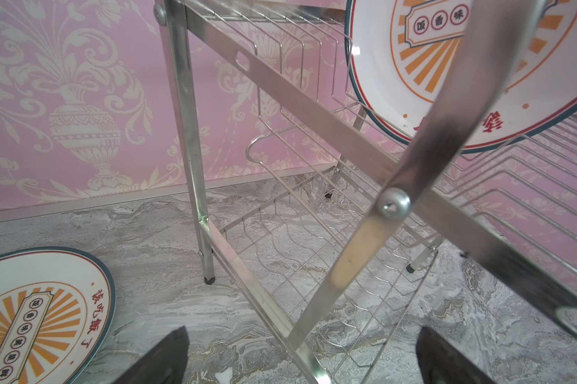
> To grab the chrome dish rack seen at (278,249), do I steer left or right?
left
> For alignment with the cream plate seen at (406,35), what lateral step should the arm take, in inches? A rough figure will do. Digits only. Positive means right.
+4
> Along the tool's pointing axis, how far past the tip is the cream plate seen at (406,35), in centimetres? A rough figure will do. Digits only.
20
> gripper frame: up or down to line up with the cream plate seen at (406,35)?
up
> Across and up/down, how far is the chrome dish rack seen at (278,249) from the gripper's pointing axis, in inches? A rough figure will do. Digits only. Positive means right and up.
[-2, -7]
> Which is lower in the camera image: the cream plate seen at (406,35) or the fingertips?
the fingertips
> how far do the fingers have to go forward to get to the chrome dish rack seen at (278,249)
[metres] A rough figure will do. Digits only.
0.30
